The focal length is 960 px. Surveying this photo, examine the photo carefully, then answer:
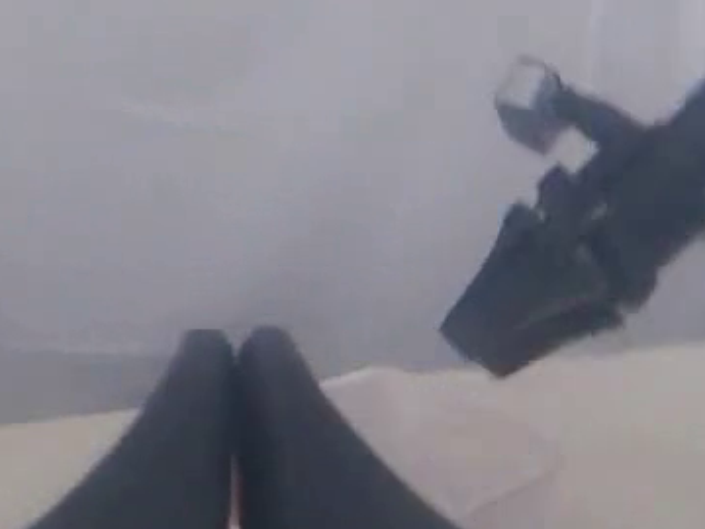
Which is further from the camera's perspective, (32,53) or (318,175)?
(318,175)

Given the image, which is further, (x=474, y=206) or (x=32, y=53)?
(x=474, y=206)

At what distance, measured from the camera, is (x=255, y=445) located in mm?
92

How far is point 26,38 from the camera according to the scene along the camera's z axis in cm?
79.8

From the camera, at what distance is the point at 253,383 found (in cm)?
10.1

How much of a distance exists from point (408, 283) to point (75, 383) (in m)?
0.386

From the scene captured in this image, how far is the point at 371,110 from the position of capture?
1.006 metres

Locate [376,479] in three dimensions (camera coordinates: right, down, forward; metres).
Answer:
(0.002, 0.018, 0.084)

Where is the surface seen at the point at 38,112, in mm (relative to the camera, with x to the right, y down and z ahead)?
(-283, -136, 841)

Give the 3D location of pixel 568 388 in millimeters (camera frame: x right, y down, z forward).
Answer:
(195, 111, 932)

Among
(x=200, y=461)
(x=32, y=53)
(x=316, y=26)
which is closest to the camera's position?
(x=200, y=461)

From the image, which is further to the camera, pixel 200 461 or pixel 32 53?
pixel 32 53

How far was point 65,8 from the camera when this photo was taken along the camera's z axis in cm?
80.0

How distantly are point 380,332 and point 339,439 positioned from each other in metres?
1.050

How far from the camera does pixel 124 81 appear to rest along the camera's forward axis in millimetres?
866

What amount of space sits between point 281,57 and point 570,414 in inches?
16.41

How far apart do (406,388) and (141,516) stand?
0.590 meters

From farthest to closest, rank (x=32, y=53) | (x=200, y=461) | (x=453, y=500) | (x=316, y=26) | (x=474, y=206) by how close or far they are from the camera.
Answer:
(x=474, y=206), (x=316, y=26), (x=32, y=53), (x=453, y=500), (x=200, y=461)

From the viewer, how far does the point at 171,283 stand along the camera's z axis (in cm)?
99.2

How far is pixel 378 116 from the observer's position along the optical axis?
1013 millimetres

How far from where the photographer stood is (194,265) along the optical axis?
99.3 cm

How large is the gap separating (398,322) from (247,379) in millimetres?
1044

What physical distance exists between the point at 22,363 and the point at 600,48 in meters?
0.711
